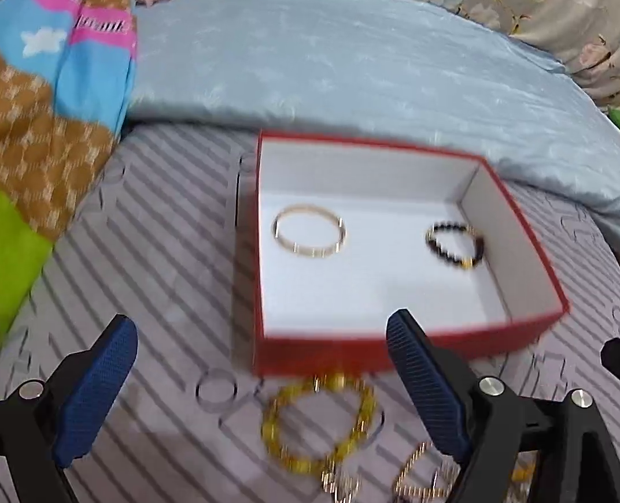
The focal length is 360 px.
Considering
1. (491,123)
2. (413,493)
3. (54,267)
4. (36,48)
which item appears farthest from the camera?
(491,123)

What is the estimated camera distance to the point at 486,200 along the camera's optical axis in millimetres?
321

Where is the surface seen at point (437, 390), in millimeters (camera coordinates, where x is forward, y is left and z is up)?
(78, -32, -34)

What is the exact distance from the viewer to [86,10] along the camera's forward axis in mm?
376

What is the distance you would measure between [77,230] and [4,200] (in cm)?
8.2

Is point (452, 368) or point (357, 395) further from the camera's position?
point (357, 395)

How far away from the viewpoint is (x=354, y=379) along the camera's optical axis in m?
0.23

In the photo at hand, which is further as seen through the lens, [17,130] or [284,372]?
[17,130]

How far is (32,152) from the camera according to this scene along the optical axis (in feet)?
0.89

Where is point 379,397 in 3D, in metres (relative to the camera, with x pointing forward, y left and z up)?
(0.222, -0.048, -0.098)

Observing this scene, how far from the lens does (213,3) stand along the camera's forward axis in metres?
0.63

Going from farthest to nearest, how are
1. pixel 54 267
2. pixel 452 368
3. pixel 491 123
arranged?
pixel 491 123
pixel 54 267
pixel 452 368

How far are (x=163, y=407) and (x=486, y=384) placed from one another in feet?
0.61

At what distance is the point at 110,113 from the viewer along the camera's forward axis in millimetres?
324

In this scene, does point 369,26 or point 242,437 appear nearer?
point 242,437

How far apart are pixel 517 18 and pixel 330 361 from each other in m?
1.26

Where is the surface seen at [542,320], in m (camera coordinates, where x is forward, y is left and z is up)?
(0.204, -0.162, -0.051)

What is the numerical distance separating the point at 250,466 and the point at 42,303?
0.18 meters

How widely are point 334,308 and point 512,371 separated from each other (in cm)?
16.1

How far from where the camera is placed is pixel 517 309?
0.888 feet

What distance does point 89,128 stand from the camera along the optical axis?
1.022 feet

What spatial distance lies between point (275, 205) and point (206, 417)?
192 millimetres

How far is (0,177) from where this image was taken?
229 mm
